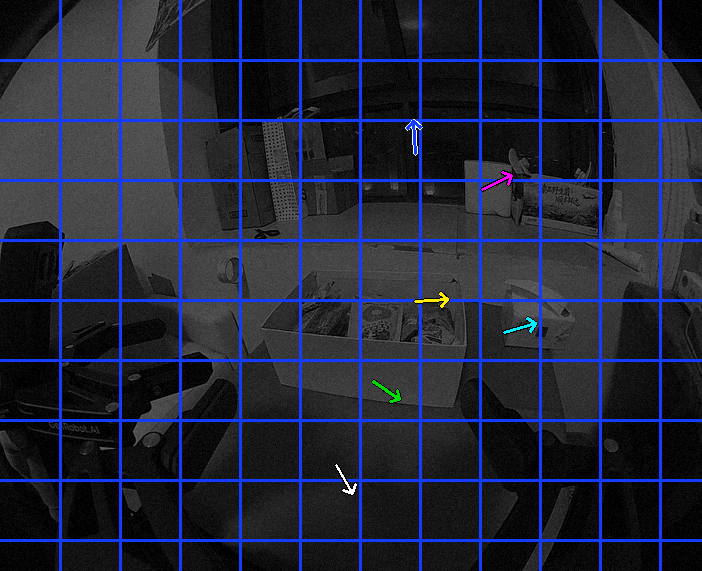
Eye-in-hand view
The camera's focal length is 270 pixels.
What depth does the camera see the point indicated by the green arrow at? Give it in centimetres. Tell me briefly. It's 37.0 cm away.
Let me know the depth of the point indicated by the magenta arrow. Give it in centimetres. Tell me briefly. I'd estimate 67.9 cm.
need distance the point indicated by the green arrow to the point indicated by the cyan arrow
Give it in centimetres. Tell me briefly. Looks like 27.8 cm.
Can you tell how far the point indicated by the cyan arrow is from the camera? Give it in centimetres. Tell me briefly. It's roughly 39.0 cm from the lens.
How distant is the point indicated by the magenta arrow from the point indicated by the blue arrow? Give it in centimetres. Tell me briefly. It's about 43.8 cm.
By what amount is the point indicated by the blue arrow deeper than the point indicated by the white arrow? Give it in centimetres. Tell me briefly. About 58.7 cm further away.
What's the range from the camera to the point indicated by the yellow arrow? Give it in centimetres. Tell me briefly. The point indicated by the yellow arrow sits about 48.0 cm away.
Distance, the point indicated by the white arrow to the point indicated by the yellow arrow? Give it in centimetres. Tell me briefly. Just about 36.7 cm.
